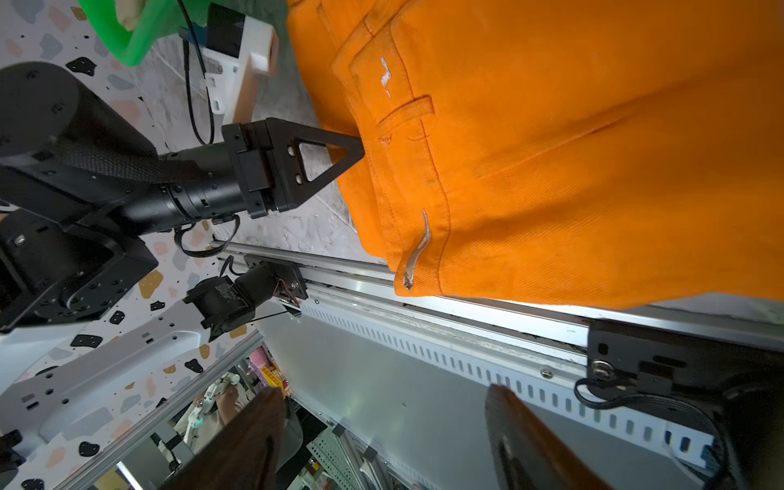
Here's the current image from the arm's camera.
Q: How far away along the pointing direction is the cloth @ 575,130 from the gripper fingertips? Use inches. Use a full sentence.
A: The forward distance from the fingertips along the approach axis to the cloth @ 575,130 is 3.9 in.
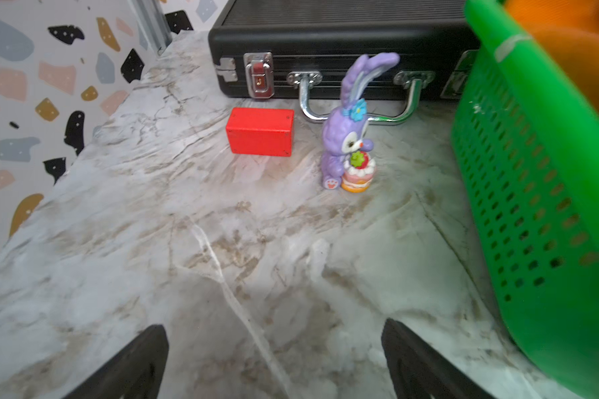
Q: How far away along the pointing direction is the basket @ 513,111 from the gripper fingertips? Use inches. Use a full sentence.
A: The forward distance from the fingertips along the approach axis to the basket @ 513,111 is 2.4 in.
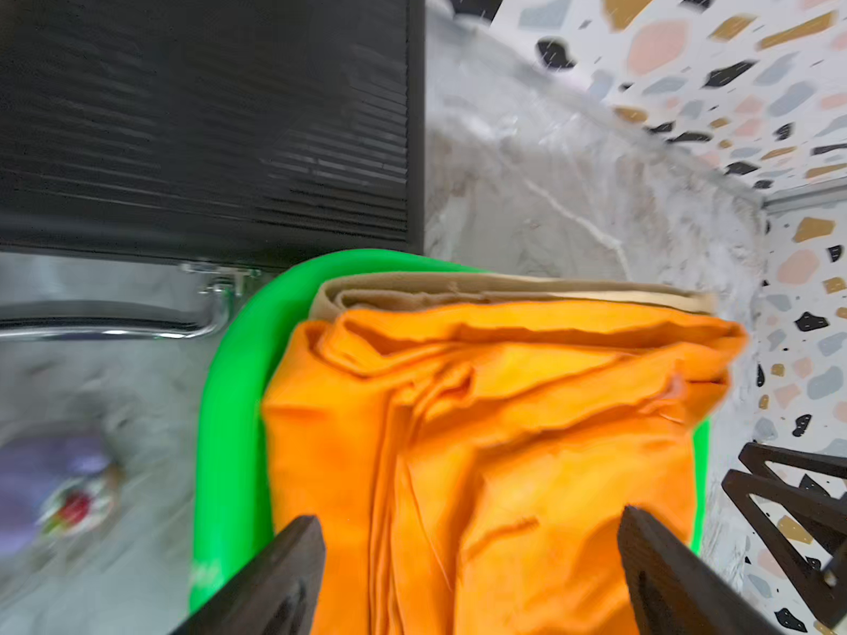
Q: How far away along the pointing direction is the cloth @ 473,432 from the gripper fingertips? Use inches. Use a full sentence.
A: The forward distance from the fingertips along the approach axis to the cloth @ 473,432 is 2.3 in.
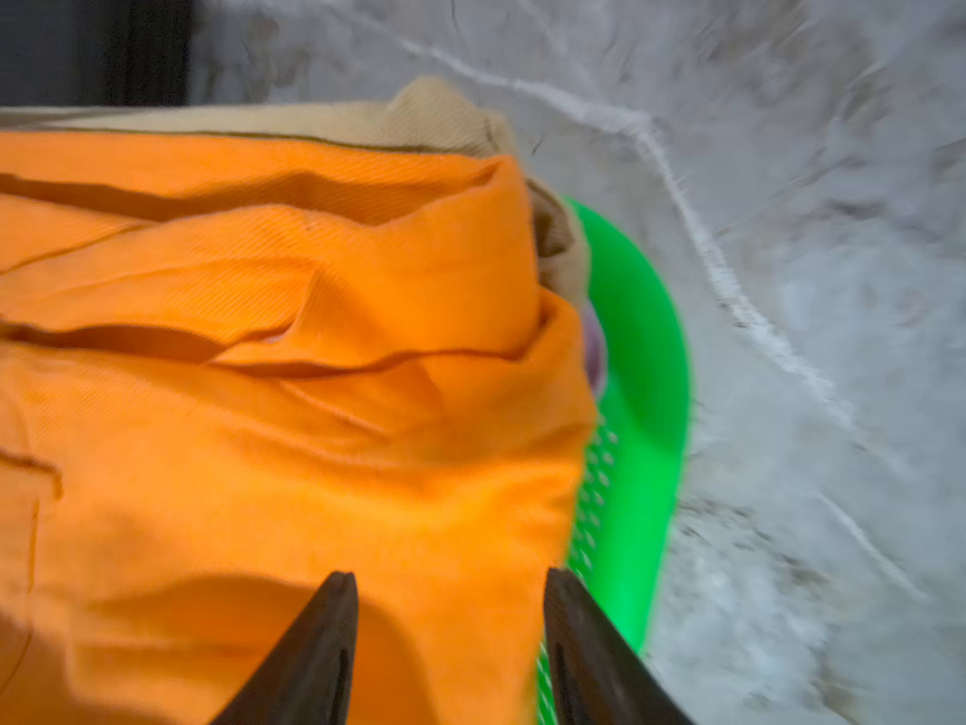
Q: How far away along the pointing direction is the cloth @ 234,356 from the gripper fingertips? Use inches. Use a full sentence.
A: The forward distance from the fingertips along the approach axis to the cloth @ 234,356 is 2.1 in.
